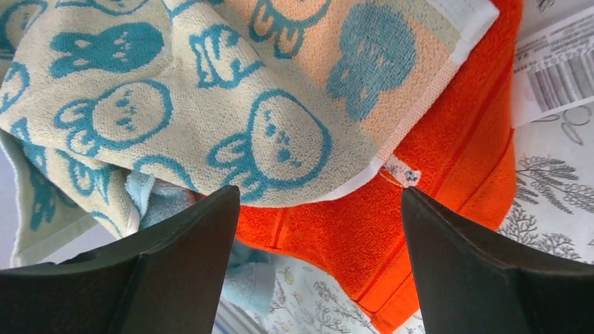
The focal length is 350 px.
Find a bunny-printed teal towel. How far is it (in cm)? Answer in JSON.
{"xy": [209, 70], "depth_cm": 20.1}
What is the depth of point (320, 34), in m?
0.181
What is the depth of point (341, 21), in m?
0.168
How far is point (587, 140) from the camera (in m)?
0.127
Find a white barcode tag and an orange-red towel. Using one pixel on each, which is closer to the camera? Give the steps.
White barcode tag: pixel (591, 58), depth ≈ 11.5 cm
Orange-red towel: pixel (342, 234), depth ≈ 21.0 cm
Depths: 11.5 < 21.0
Closer to the camera: white barcode tag
